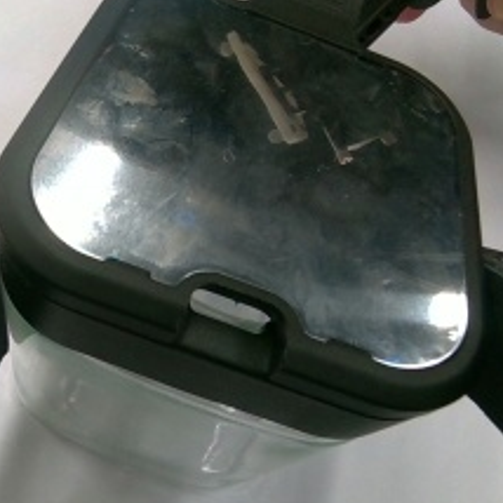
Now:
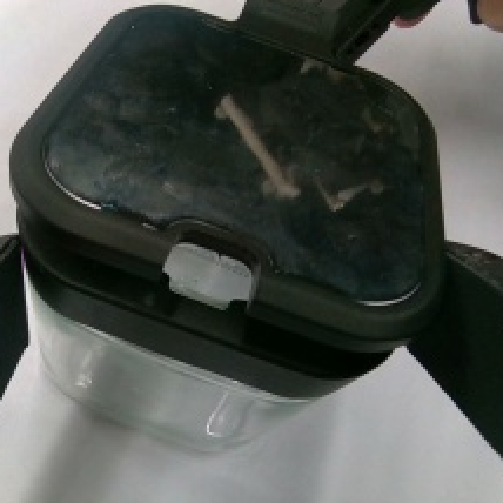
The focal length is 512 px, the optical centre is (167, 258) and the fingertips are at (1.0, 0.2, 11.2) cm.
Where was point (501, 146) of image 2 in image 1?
[490, 151]
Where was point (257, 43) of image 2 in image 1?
[274, 29]
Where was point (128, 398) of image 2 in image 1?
[117, 431]
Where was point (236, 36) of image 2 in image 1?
[249, 20]
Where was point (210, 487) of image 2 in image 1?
out of view
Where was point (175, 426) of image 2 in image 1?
[168, 461]
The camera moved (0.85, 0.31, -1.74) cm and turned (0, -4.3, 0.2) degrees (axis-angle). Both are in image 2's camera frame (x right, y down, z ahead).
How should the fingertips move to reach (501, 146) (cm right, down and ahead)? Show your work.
In image 1: (490, 151)
Lens distortion: small
Without the rotation = (490, 151) rotated by (0, 4.3, -0.2) degrees = (546, 144)
Parallax in x = 546 - 501 = 45 px
Pixels from centre = 546 - 167 = 379 px
Depth = (focal length × move right - pixels from centre × move ahead) / parallax = (512 × 0.85 - 379 × (-1.74)) / 45 = (435.2 - (-659.46)) / 45 = 1094.66 / 45 = 24.3 cm
Right of the camera ≈ 16.1 cm
Down from the camera ≈ -5.4 cm
From the fingertips = (right, down, depth) - fingertips = (16.1, -5.4, 24.3) - (1.0, 0.2, 11.2) = (15.1, -5.6, 13.1) cm
Is that point where the fingertips would close? no
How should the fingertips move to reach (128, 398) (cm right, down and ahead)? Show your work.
In image 1: (117, 431)
Lens distortion: small
Without the rotation = (117, 431) rotated by (0, 4.3, -0.2) degrees = (156, 430)
Parallax in y = 430 - 398 = 32 px
Pixels from centre = 430 - 258 = 172 px
Depth = (focal length × move down - pixels from centre × move ahead) / parallax = (512 × 0.31 - 172 × (-1.74)) / 32 = (158.72 - (-299.28)) / 32 = 458 / 32 = 14.3 cm
Right of the camera = (x - centre x) × depth / focal length = (128 - 167) × 14.3 / 512 = -1.1 cm
Down from the camera = (y - centre y) × depth / focal length = (398 - 258) × 14.3 / 512 = 3.9 cm
From the fingertips = (right, down, depth) - fingertips = (-1.1, 3.9, 14.3) - (1.0, 0.2, 11.2) = (-2.1, 3.7, 3.1) cm
Is that point where the fingertips would close? no
